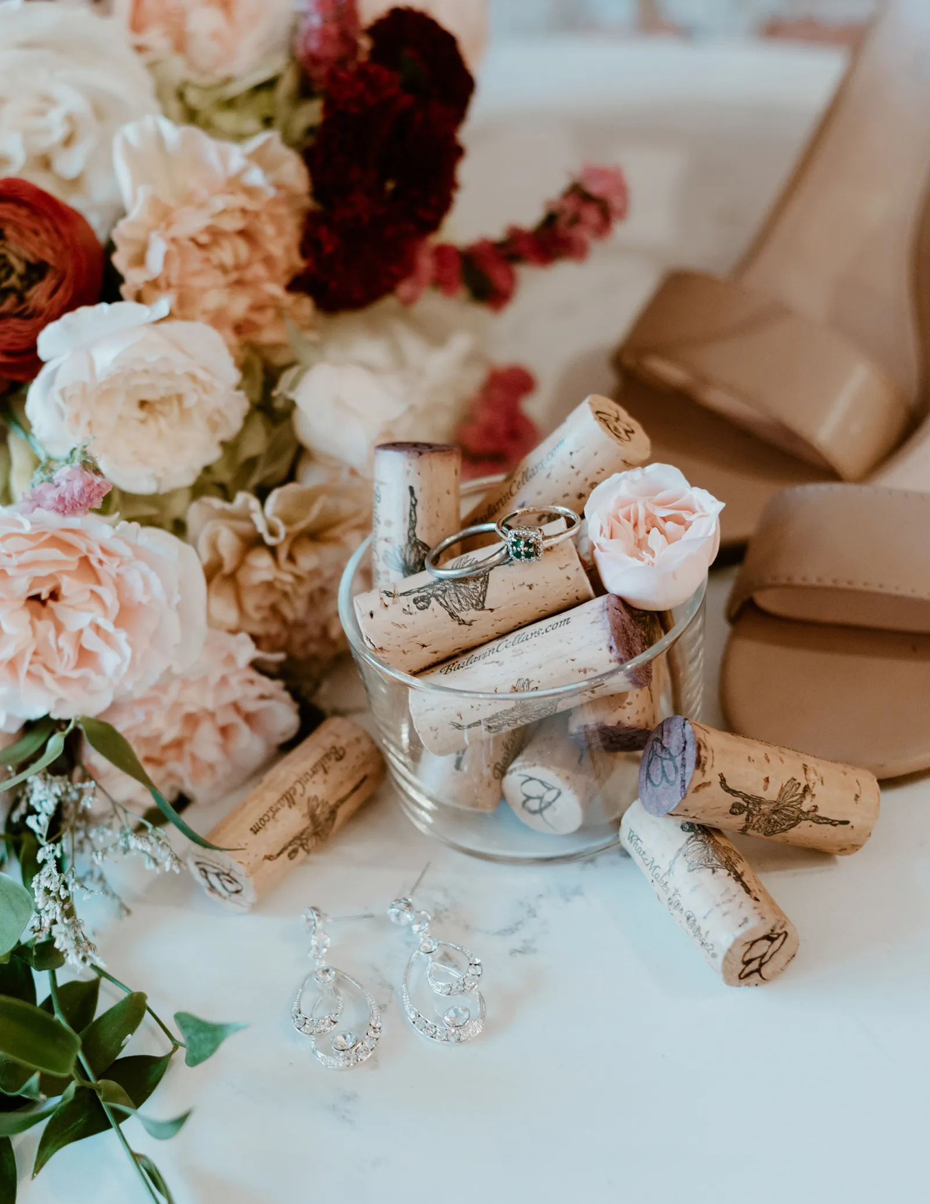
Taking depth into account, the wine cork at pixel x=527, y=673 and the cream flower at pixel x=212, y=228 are 5.1 inches apart.
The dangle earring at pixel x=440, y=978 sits 12.0 inches from the camera.
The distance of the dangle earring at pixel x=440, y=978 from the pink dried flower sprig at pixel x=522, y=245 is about 7.8 inches.
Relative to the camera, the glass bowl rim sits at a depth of 11.4 inches.
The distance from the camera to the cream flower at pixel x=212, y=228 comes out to 13.5 inches.
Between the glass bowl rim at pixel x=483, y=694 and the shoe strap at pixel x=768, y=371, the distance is 6.6 inches.
